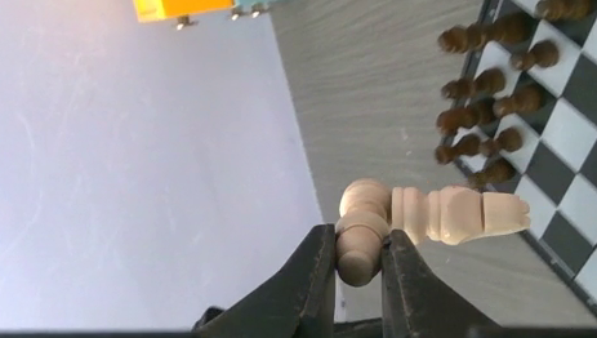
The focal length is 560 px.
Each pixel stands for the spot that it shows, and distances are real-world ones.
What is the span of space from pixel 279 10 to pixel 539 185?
0.424m

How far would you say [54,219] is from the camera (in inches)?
27.52

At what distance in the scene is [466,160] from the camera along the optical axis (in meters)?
0.396

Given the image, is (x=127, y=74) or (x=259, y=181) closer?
(x=127, y=74)

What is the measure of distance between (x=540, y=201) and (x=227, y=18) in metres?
0.524

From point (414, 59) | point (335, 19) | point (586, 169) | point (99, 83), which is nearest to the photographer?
point (586, 169)

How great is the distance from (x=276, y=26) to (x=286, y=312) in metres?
0.638

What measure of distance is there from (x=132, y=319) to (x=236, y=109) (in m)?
0.305

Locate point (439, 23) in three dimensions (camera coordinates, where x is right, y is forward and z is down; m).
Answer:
(0.105, 0.404, -0.108)

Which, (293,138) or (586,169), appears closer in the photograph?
(586,169)

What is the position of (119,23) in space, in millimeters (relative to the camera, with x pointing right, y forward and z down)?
(-213, 705, -176)

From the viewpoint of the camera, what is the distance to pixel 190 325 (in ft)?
2.529

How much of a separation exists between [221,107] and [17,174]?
248 millimetres

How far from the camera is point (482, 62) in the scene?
1.147 ft

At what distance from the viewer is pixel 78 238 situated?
2.329 ft

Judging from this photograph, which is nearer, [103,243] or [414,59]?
[414,59]

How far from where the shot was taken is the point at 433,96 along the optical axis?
17.18 inches

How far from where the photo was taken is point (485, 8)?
1.094 ft

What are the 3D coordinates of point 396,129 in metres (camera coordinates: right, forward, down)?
(0.090, 0.502, -0.036)

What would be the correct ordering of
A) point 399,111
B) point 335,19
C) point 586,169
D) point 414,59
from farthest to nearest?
point 335,19 → point 399,111 → point 414,59 → point 586,169

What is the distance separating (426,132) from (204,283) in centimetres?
43.9

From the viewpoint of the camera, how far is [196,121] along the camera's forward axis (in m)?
0.746

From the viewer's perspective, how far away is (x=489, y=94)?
0.354 metres
